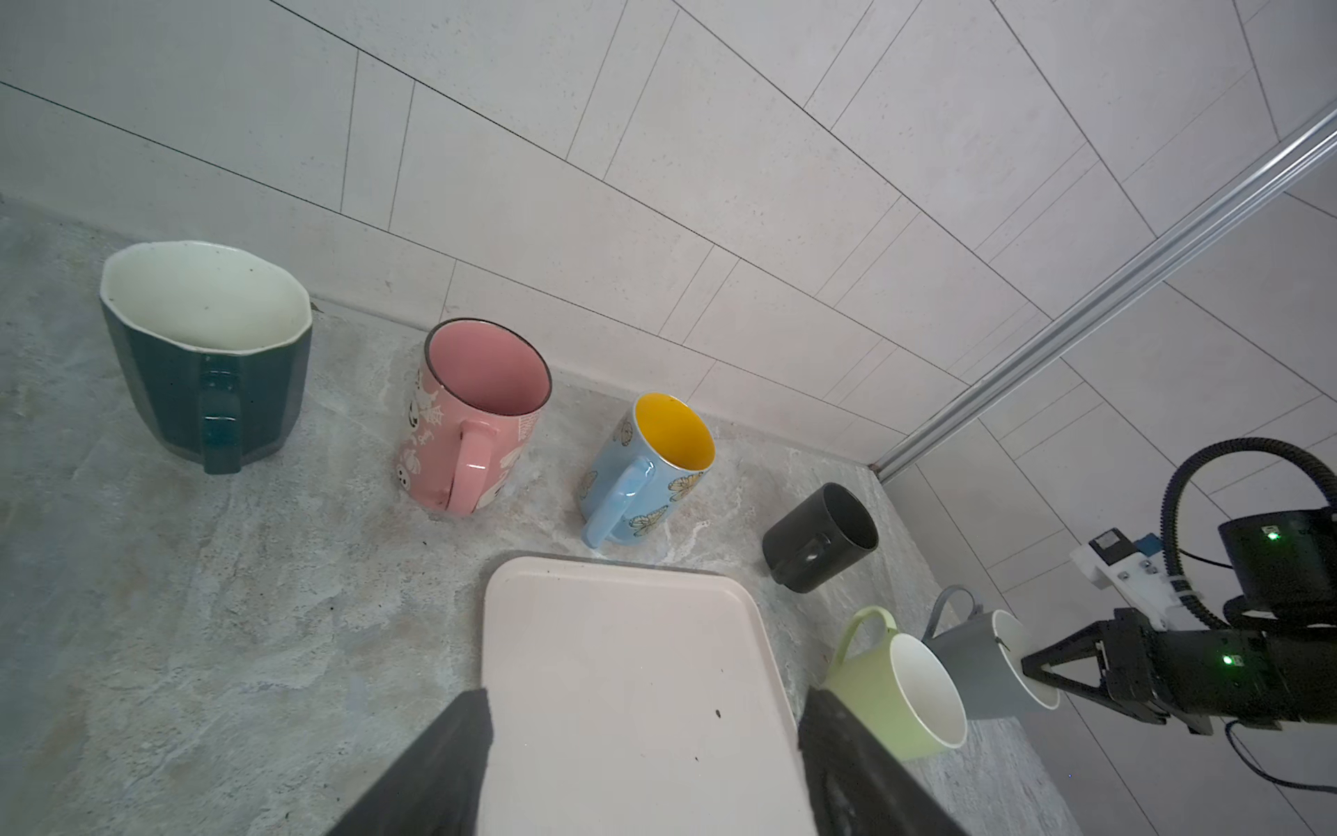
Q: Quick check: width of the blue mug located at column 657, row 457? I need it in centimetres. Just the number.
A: 7.8
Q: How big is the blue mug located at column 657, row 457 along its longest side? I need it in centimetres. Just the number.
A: 14.7
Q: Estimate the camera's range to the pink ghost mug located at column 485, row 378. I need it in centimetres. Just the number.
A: 36.5
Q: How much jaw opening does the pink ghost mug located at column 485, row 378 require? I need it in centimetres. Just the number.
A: 8.1
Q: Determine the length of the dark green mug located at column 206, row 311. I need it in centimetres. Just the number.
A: 12.6
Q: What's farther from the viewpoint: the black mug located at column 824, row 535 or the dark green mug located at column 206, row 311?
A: black mug
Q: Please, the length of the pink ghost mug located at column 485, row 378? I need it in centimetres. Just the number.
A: 13.8
